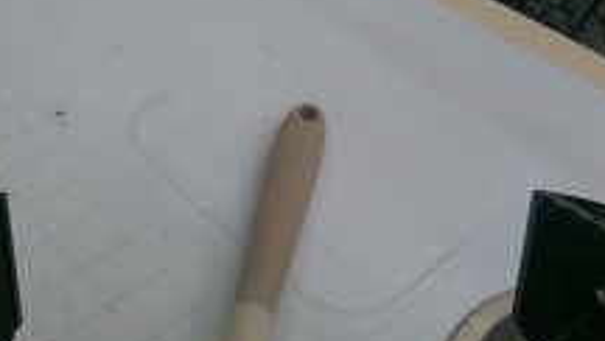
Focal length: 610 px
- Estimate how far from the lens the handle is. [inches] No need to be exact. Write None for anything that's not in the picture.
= 8
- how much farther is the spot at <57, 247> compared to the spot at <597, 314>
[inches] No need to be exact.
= 5
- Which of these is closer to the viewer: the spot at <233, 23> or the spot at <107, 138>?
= spot at <107, 138>
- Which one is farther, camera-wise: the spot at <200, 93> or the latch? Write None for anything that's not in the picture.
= None
